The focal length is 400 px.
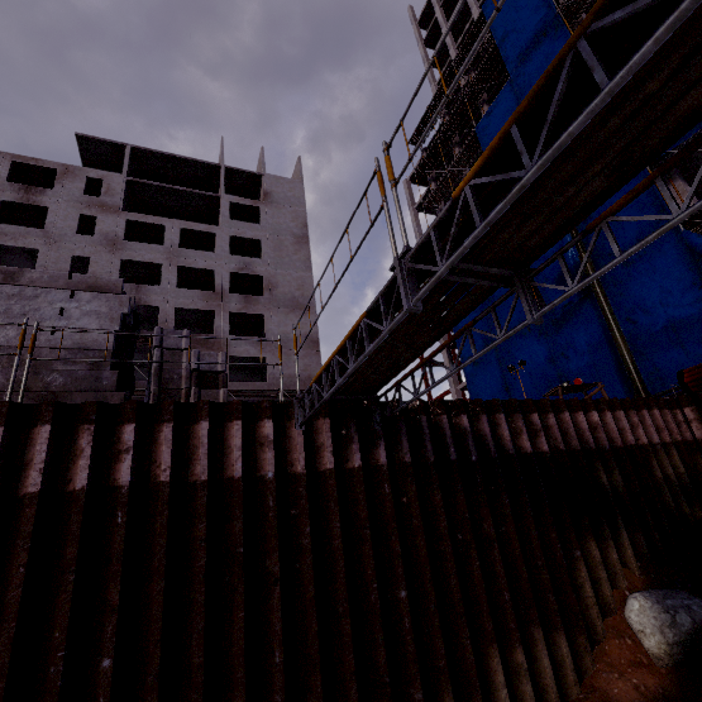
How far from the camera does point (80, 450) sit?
226 inches

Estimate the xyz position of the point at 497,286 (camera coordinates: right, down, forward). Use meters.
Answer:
(1.60, -0.70, 4.32)

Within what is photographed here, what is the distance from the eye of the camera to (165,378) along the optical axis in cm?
703

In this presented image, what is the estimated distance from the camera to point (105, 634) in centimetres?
501

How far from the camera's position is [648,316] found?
1773cm

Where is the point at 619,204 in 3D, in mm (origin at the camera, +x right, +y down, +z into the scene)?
(2246, -1223, 3278)

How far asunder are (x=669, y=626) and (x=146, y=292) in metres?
34.5

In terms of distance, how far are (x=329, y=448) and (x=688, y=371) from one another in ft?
36.2

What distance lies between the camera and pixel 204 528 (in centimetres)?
584

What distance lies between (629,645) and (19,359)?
36.8 feet

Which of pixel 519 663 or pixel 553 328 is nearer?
pixel 519 663

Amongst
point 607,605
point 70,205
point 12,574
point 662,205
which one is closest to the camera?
point 12,574

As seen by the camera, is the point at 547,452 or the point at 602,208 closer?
the point at 547,452

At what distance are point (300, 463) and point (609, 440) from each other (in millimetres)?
7836

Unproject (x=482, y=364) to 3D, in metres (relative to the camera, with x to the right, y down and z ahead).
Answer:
(9.34, 0.99, 28.05)

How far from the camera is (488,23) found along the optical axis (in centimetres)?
275

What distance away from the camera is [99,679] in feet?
15.9

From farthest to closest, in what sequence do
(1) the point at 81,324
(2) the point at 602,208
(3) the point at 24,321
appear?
1. (2) the point at 602,208
2. (1) the point at 81,324
3. (3) the point at 24,321

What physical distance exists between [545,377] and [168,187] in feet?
115

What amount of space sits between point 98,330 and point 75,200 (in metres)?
33.6

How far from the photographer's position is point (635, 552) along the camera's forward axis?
27.9 ft

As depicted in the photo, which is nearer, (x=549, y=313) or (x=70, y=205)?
(x=549, y=313)

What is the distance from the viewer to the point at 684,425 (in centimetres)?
1084
